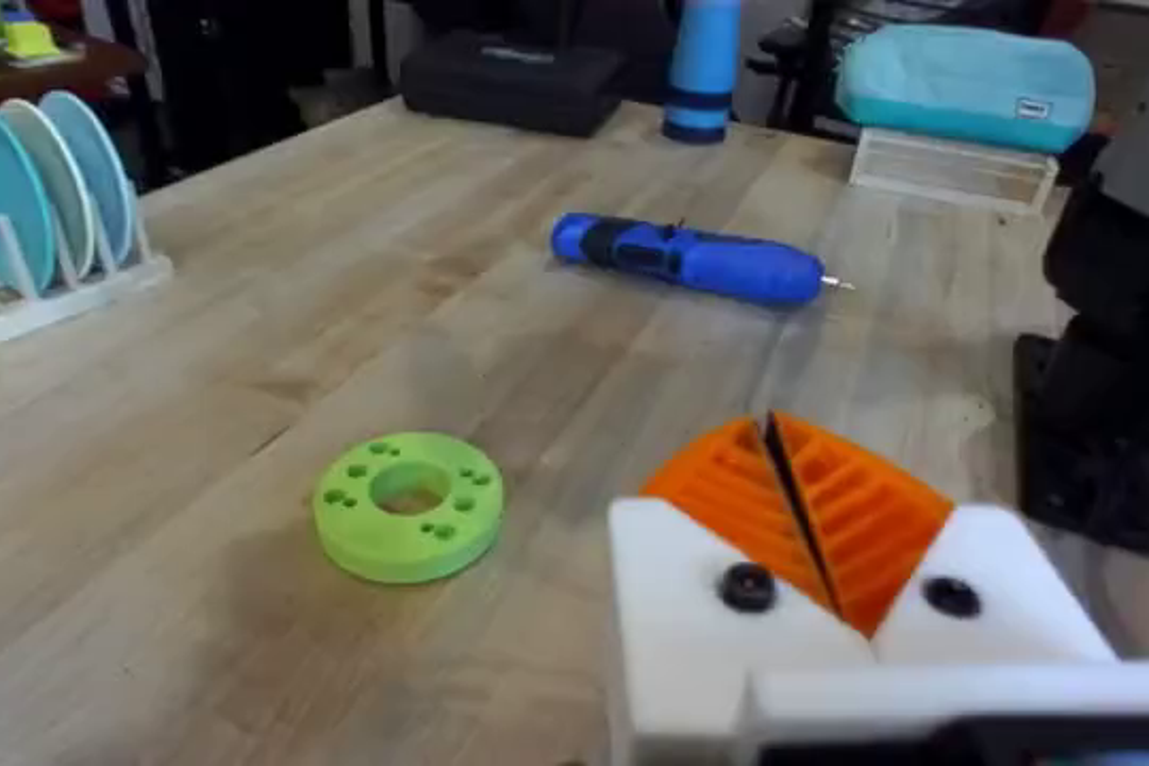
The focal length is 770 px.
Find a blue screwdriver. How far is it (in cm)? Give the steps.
Position in the image: (684, 262)
Opposite edges: (553, 237), (821, 282)
Span in pixels = √((821 - 553)² + (282 - 237)²) = 272 px
Real span ≈ 20.3 cm
Depth = focal length × real span / span in pixels = 770 × 20.3 / 272 = 57.5 cm
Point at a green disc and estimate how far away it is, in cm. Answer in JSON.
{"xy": [411, 505], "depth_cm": 38.3}
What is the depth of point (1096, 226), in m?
0.39
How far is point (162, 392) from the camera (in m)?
0.45
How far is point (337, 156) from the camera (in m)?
0.77
